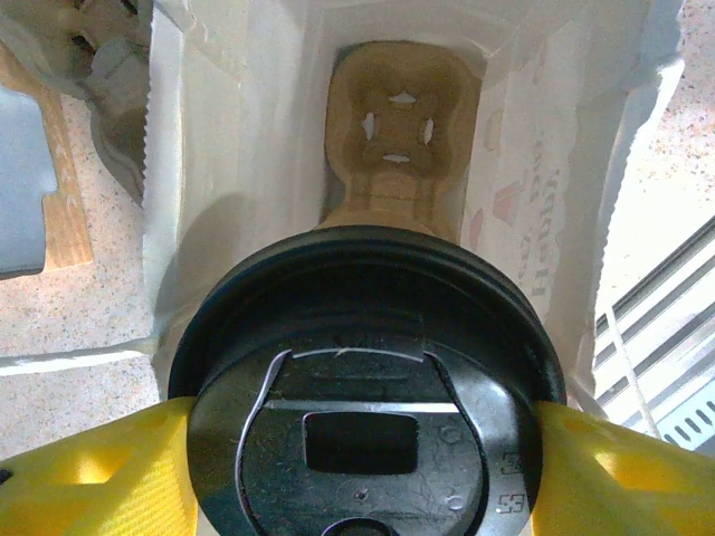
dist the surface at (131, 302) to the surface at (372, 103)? roughly 11.1 inches
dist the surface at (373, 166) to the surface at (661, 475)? roughly 11.3 inches
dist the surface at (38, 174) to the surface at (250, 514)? roughly 16.4 inches
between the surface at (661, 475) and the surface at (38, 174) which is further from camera the surface at (38, 174)
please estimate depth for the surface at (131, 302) roughly 15.9 inches
